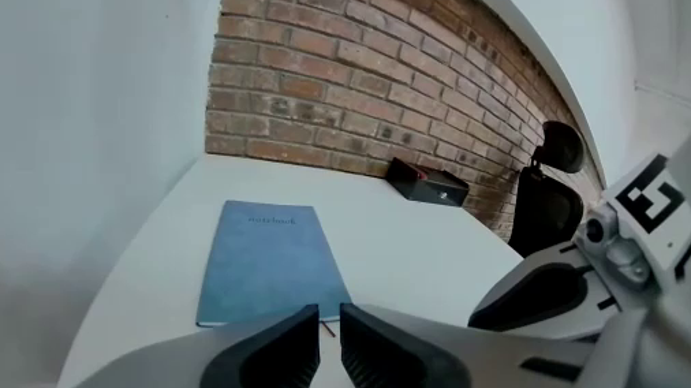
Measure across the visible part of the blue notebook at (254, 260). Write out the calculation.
True size ≈ 15.0 cm
Endpoints: (207, 264), (332, 255)
Size in the image = √((332 - 207)² + (264 - 255)²) = 125 px
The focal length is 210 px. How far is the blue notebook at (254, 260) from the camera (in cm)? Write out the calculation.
Depth = focal length × true size / size in the image = 210 × 15.0 / 125 = 25.2 cm
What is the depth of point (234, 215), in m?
0.291
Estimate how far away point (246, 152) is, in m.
0.531
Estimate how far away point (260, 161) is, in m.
0.534
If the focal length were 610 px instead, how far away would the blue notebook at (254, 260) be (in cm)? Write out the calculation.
Depth = focal length × true size / size in the image = 610 × 15.0 / 125 = 73.2 cm
